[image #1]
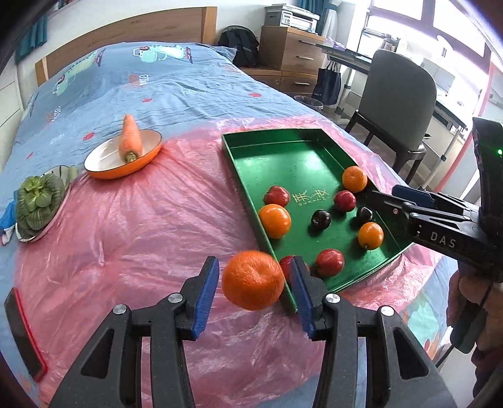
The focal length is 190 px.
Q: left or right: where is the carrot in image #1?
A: left
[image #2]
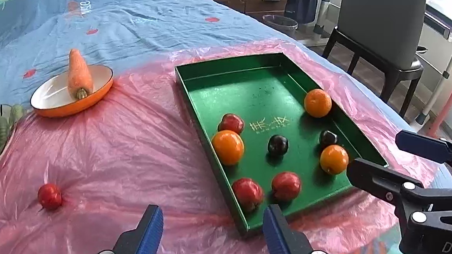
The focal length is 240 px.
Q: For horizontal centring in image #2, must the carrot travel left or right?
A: right
